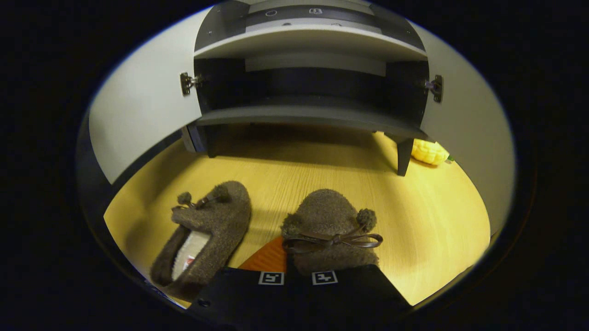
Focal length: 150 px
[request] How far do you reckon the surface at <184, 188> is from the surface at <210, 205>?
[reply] 17.9 cm
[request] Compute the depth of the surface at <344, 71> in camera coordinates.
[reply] Maybe 35.3 cm.
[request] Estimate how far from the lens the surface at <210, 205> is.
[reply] Close to 14.6 cm.
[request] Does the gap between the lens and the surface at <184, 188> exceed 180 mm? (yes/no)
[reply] yes
